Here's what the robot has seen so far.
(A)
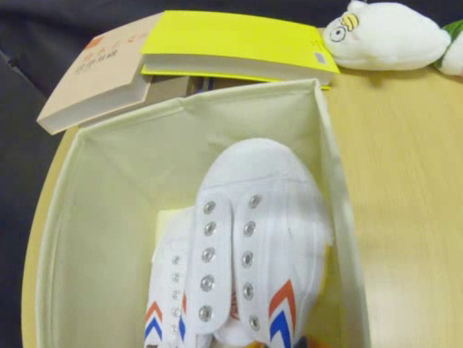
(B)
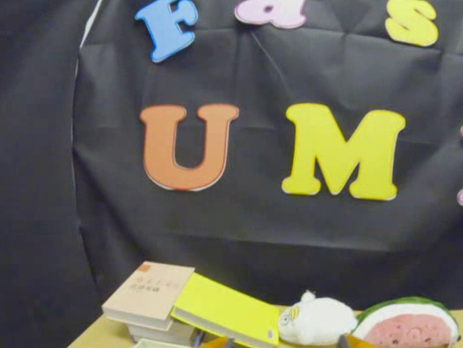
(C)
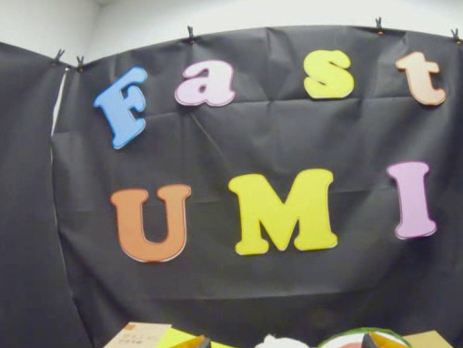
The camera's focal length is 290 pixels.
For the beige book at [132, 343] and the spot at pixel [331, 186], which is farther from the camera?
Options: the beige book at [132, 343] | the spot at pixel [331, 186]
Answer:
the spot at pixel [331, 186]
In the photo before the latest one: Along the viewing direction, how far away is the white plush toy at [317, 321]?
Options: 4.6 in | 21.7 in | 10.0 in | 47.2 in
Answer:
21.7 in
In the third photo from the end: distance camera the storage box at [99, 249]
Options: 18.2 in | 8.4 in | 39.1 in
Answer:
8.4 in
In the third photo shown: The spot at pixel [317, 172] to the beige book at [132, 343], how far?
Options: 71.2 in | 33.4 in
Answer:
33.4 in
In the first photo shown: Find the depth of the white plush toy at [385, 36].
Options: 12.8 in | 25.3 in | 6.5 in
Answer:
12.8 in
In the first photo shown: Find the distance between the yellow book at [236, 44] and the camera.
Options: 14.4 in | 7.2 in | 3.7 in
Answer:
14.4 in
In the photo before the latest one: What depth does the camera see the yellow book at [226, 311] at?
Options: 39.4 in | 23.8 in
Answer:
23.8 in
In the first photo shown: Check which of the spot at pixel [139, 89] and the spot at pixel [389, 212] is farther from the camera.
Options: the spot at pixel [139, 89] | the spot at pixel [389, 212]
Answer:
the spot at pixel [139, 89]
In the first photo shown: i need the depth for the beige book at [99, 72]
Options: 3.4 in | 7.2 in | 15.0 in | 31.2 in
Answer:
15.0 in
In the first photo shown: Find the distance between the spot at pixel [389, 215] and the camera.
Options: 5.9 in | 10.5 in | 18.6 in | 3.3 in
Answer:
10.5 in
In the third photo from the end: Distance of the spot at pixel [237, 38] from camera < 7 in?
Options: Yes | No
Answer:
No
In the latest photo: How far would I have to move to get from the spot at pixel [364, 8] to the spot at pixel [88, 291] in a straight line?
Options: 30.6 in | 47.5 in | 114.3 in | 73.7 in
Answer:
73.7 in
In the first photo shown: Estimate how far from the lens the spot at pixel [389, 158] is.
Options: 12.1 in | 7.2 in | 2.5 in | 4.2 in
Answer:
12.1 in
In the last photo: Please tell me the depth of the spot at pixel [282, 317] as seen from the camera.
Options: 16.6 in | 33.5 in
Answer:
33.5 in
